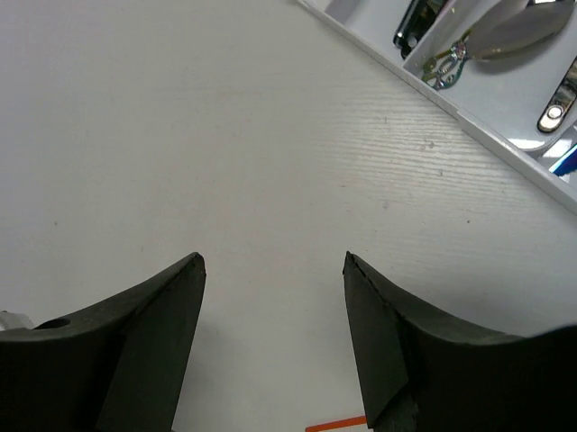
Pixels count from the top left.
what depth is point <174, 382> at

About 11.2 centimetres.

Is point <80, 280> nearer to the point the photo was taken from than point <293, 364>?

No.

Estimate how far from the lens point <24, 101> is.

About 56.6 centimetres.

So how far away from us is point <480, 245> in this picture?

About 24.8 centimetres.

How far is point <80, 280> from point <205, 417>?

About 26.8 centimetres.

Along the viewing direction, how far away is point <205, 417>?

About 38.3 centimetres.

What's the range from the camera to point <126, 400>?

About 7.9 centimetres.

